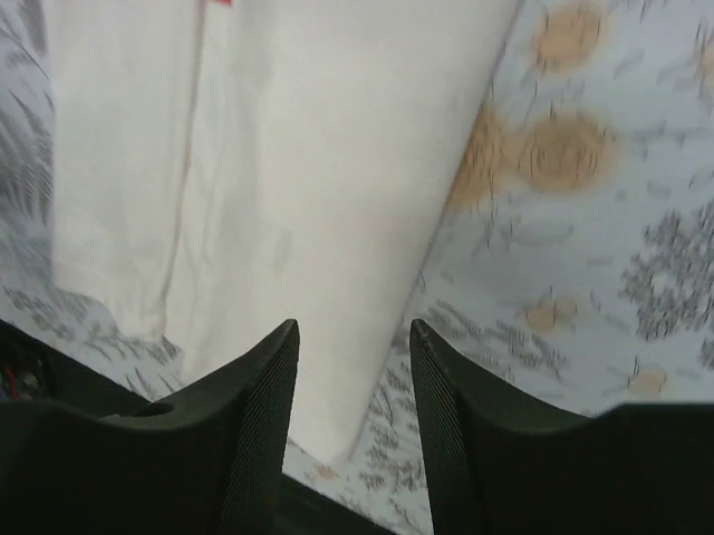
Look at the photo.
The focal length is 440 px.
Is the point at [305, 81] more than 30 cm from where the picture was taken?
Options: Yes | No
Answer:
No
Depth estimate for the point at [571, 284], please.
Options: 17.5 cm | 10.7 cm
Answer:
17.5 cm
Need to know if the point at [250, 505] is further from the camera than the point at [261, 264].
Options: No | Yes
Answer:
No
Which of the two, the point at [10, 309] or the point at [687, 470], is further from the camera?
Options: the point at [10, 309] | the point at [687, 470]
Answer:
the point at [10, 309]
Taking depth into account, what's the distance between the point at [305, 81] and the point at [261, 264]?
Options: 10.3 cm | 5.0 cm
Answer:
10.3 cm
